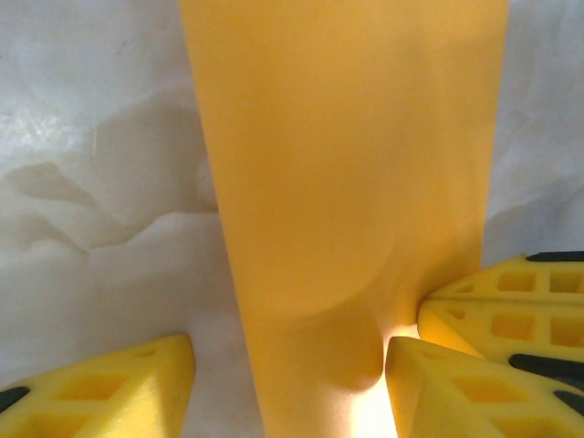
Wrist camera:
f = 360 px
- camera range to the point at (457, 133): 0.102 metres
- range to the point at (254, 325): 0.098 metres
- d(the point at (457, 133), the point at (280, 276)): 0.065 metres
